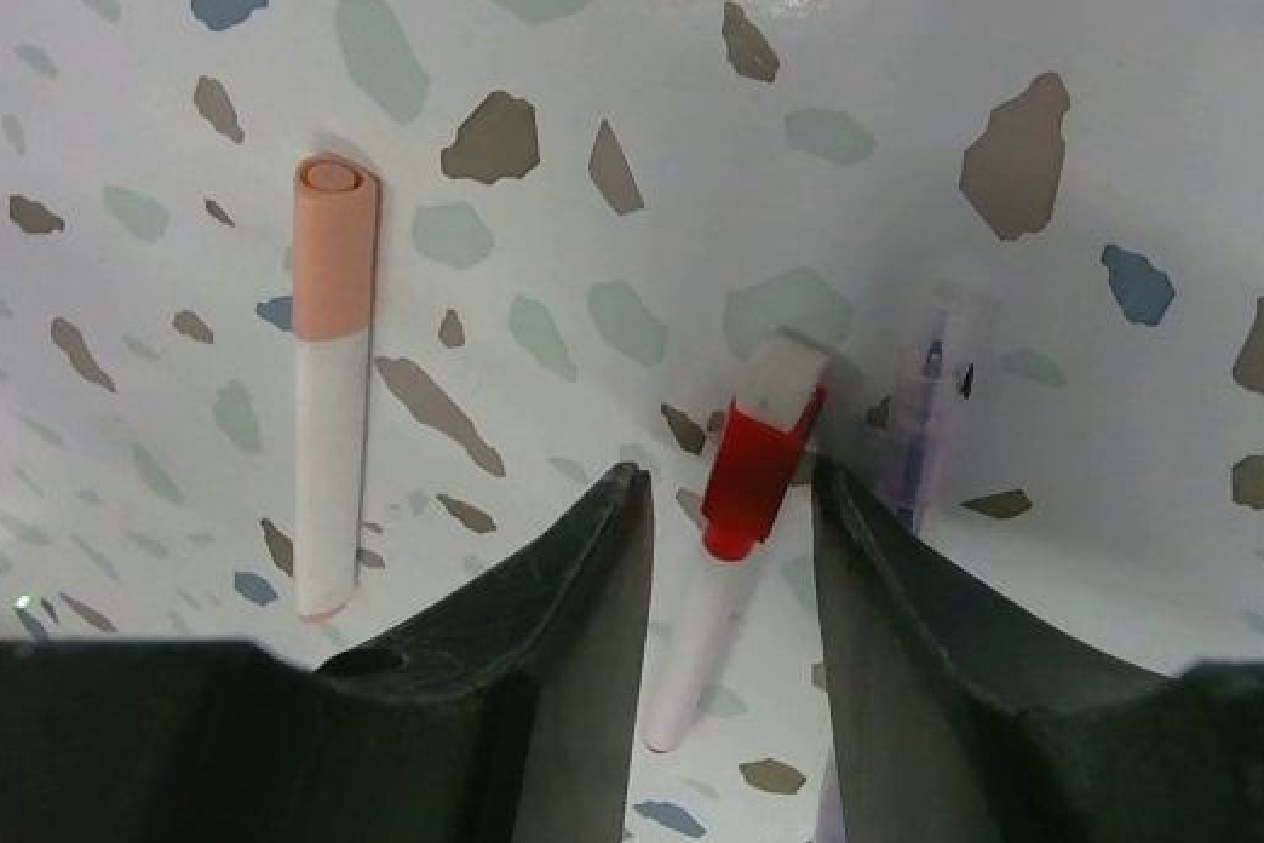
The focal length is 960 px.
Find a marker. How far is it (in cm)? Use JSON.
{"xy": [335, 187], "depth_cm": 14.6}
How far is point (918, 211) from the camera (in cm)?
12.1
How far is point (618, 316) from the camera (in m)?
0.15
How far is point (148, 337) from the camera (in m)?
0.20
